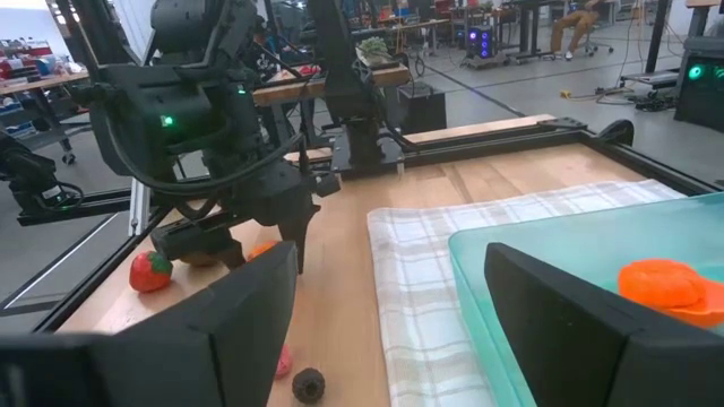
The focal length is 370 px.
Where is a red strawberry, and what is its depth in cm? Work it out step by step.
Location: (152, 267)
Endpoints: (132, 269), (169, 275)
Size in pixels = sqrt((169 - 132)^2 + (275 - 269)^2) = 37 px
Actual size: about 3.9 cm
Depth = focal length * actual size / size in pixels = 370 * 3.9 / 37 = 39.0 cm
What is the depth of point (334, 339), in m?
0.314
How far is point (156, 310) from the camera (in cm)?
38.5
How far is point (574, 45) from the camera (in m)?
4.784
